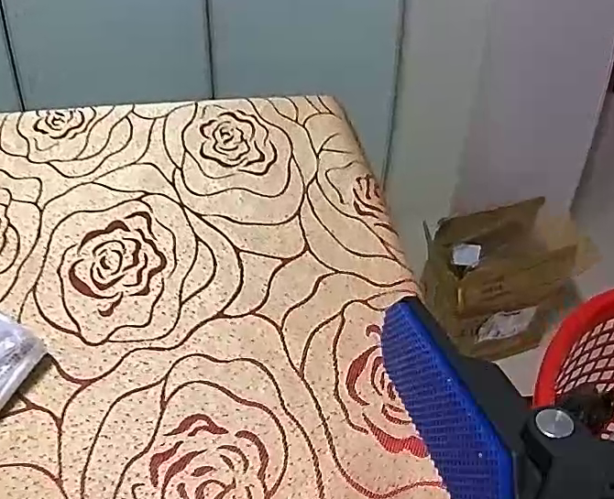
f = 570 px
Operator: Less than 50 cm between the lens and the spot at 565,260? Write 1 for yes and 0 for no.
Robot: 0
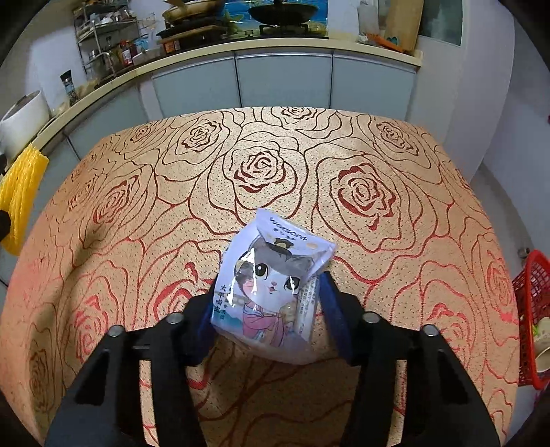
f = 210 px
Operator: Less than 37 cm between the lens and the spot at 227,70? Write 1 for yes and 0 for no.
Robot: 0
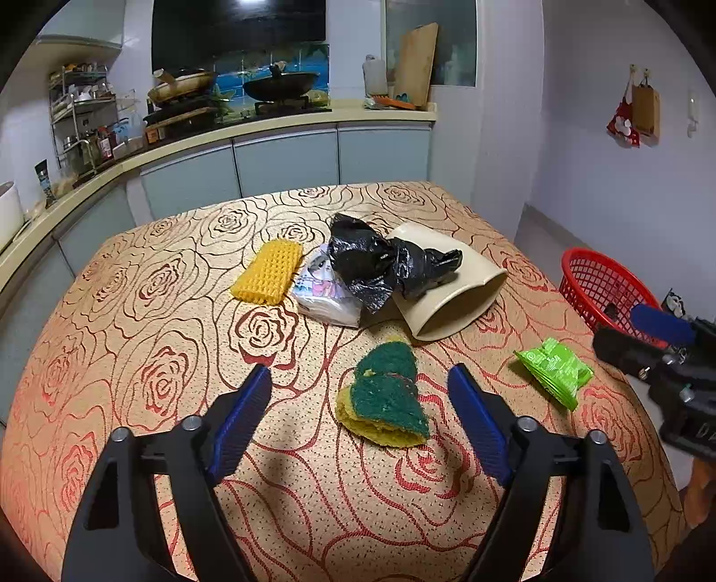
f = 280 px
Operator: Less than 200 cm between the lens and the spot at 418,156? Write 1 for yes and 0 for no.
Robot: 1
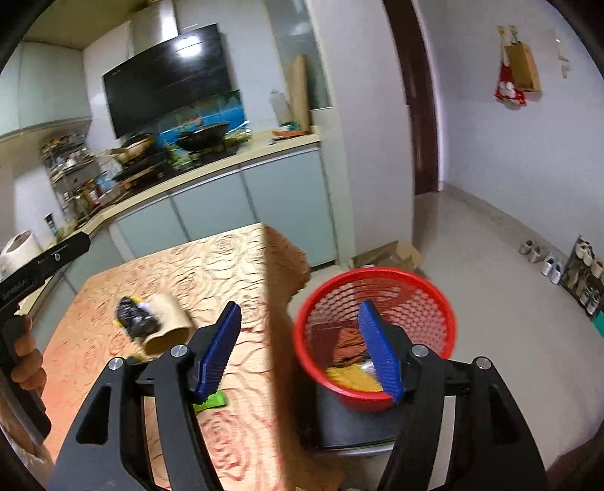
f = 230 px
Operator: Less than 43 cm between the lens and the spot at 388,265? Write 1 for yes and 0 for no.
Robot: 0
